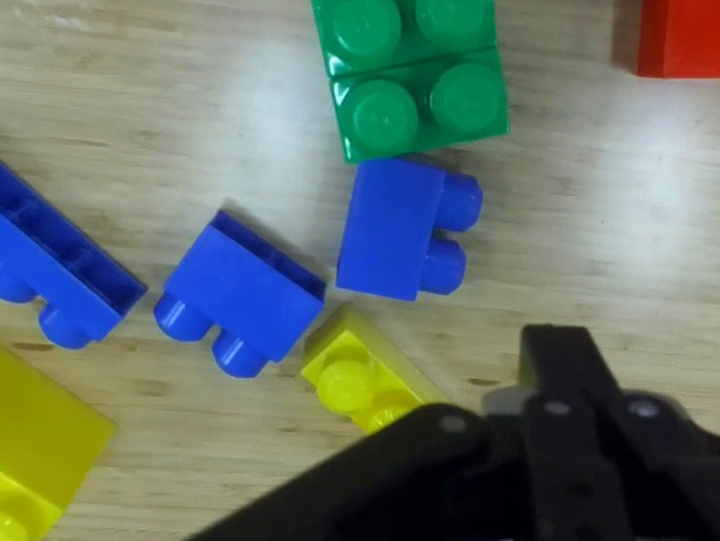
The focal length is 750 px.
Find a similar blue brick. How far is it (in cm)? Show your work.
Location: (415, 199)
Endpoints: (396, 298), (424, 165)
Span in the image = √((424 − 396)² + (298 − 165)²) = 136 px
Physical span ≈ 6.1 cm
Depth = focal length × physical span / span in the image = 750 × 6.1 / 136 = 33.6 cm
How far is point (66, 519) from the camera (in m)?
0.397
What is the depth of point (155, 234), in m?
0.355
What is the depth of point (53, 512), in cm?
31.0
